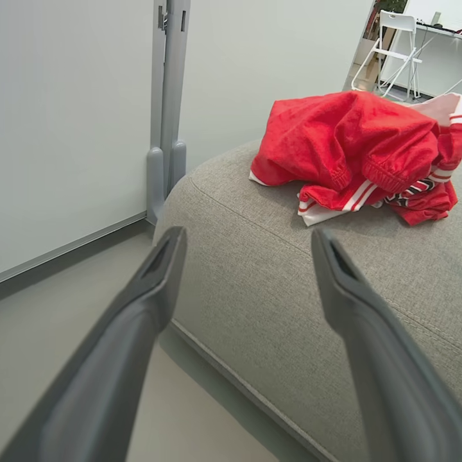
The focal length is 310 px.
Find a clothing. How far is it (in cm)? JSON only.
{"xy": [367, 150], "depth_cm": 30.8}
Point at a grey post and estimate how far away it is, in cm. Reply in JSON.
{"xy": [166, 109], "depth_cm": 64.7}
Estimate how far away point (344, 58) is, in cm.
120.3
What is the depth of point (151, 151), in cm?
66.0
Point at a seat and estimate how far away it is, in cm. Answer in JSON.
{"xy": [438, 289], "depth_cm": 29.6}
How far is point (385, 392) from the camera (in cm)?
6.0
